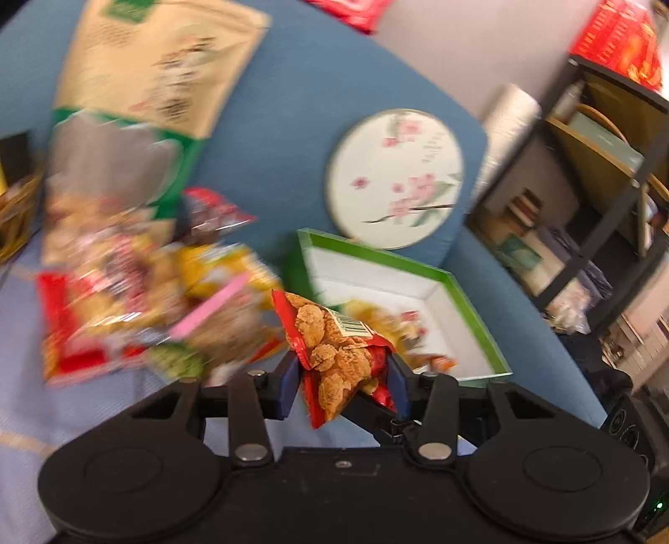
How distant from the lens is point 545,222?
79.5 centimetres

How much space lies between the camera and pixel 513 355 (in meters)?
0.408

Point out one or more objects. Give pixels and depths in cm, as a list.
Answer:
- open green box (376, 255): 43.8 cm
- red snack pack (330, 347): 13.5 cm
- round flowered disc (394, 176): 38.6 cm

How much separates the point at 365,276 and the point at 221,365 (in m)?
0.281

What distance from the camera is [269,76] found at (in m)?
0.281

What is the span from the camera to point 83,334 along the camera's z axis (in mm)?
163

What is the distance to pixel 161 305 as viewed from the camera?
207mm

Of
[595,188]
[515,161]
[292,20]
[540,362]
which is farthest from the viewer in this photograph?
[595,188]

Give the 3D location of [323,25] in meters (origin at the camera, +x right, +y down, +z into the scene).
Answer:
(-0.024, -0.312, 0.275)

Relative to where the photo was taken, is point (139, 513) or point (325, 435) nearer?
point (139, 513)

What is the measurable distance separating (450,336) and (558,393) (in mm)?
202

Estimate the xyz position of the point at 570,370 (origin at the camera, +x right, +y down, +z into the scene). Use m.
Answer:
(0.336, 0.124, 0.360)

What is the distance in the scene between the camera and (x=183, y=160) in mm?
256

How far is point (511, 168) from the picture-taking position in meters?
0.572

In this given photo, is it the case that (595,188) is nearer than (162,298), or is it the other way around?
(162,298)

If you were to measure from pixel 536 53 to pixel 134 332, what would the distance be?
2.609ft

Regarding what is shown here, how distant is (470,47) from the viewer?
394 mm

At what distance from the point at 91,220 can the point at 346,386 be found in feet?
0.841
